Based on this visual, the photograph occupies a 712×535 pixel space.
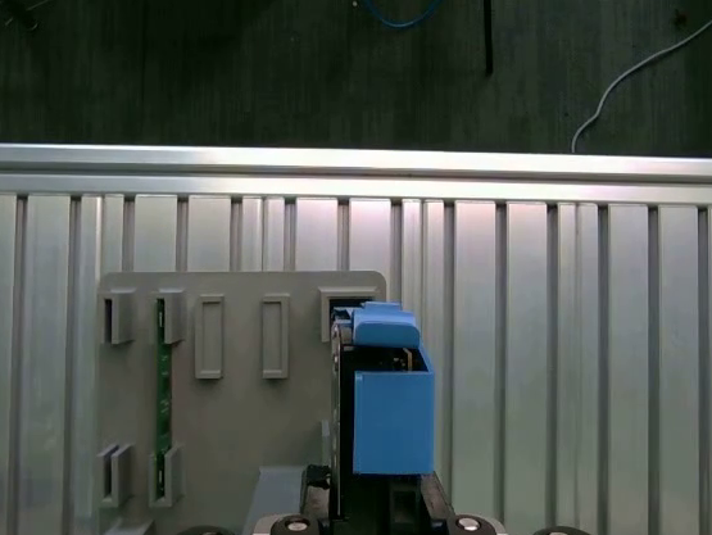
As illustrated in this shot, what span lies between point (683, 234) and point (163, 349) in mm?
397

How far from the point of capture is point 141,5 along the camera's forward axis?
1.202 meters

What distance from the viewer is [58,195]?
36.6 cm

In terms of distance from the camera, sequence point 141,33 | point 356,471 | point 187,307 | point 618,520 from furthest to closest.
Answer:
point 141,33 → point 618,520 → point 187,307 → point 356,471

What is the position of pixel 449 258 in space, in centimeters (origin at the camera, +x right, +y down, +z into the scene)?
(7.1, -0.7, 38.7)

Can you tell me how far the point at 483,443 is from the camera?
1.248ft

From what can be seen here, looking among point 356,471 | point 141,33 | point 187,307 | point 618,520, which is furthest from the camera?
point 141,33

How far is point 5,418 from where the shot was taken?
0.358 meters

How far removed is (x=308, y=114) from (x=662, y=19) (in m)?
0.922

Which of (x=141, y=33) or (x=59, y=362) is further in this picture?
(x=141, y=33)

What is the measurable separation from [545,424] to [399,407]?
1.006 ft

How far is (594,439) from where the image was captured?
386 millimetres

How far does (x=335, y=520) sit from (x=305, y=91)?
1.195m

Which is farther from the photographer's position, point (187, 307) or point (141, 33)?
point (141, 33)

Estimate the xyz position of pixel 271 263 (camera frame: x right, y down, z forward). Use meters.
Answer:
(-0.063, -0.003, 0.374)

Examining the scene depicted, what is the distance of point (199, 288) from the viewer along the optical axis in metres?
0.360

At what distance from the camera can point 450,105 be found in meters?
1.237

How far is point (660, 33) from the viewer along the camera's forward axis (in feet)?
4.214

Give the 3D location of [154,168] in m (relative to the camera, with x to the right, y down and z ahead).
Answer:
(-0.150, -0.074, 0.373)

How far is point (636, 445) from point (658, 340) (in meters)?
0.082

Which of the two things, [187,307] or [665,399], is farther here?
[665,399]

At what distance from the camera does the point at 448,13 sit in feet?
4.097

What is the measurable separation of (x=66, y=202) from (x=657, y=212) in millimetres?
449
